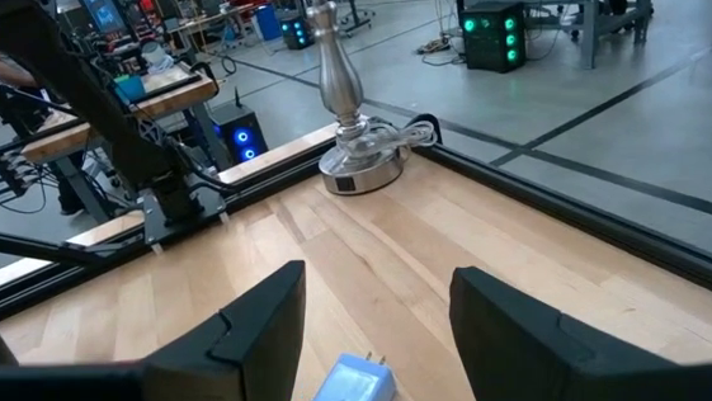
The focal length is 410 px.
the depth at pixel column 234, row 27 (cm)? ~598.1 centimeters
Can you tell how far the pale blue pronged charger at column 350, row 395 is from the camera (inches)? ~11.6 inches
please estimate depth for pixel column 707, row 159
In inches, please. ~72.1 inches
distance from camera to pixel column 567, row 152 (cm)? ~216.0 centimeters
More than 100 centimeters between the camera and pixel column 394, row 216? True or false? False
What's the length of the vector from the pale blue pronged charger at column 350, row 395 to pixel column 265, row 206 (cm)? ~39.4 centimeters
